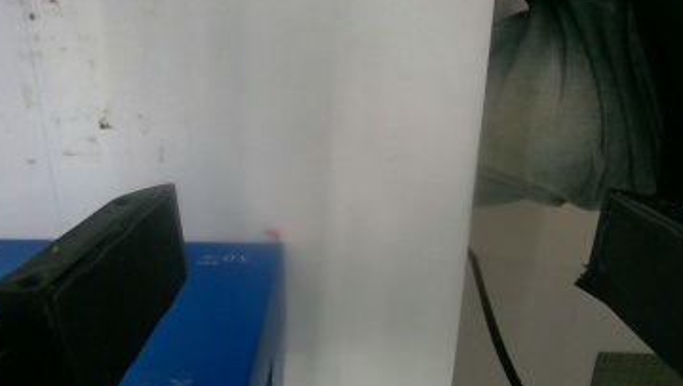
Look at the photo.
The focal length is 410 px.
Tell me the distance between the camera and the blue box at (x=217, y=337). -> Approx. 7.8 inches.
In terms of depth, which comes first from the camera: the spot at (x=303, y=8) or the spot at (x=73, y=263)? -> The spot at (x=73, y=263).
The spot at (x=94, y=179) is less than 5 inches from camera, true? True or false? -> False.
Give me the depth of the spot at (x=590, y=44). -> Approx. 14.8 inches.
Find the depth of the spot at (x=562, y=276). -> Approx. 41.5 inches.
What distance separates the spot at (x=253, y=257) from the camera? -> Approx. 11.1 inches.
Is the spot at (x=396, y=173) nearer than 6.8 inches to the camera or not? True or false? -> False.
